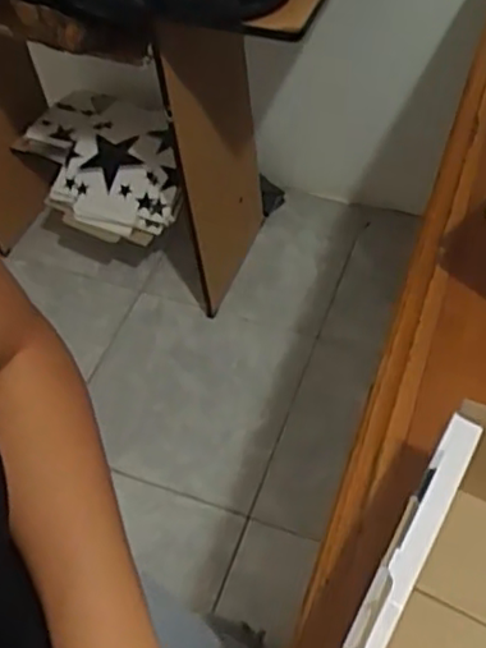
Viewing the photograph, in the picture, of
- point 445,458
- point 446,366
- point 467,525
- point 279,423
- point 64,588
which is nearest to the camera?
point 64,588

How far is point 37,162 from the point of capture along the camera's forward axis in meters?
1.575

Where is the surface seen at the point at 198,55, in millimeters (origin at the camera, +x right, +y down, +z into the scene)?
(-69, -417, 1170)

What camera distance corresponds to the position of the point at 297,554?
1.328m

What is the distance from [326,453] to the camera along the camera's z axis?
4.678 ft

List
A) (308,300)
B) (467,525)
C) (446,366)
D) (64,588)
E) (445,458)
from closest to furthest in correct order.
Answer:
(64,588), (445,458), (467,525), (446,366), (308,300)

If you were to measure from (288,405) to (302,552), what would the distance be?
0.961ft

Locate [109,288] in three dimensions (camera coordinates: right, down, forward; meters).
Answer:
(-0.288, -0.078, 1.655)

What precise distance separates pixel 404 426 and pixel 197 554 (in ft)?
2.811

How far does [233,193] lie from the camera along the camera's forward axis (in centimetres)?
153.6

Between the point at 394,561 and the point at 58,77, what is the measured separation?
138.2cm

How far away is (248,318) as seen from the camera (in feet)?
5.322

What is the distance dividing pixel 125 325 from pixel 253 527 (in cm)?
50.5

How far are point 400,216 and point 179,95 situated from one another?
755mm

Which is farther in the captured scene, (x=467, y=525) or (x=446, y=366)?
(x=446, y=366)

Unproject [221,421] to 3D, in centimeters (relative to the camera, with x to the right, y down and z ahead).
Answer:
(-4.1, 18.6, 148.9)

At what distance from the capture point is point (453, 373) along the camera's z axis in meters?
0.642

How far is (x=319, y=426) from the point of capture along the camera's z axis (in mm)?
1464

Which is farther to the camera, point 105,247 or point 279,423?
point 105,247

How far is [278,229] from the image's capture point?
1751mm

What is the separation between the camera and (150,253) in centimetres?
168.7
